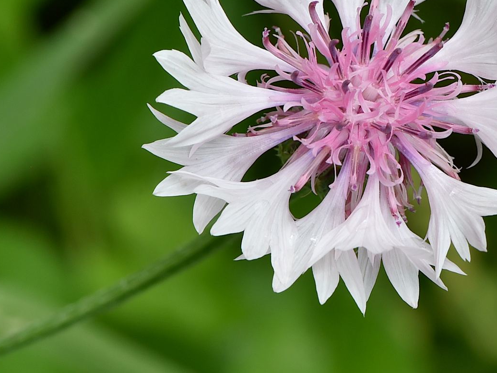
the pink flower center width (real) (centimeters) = 2.3
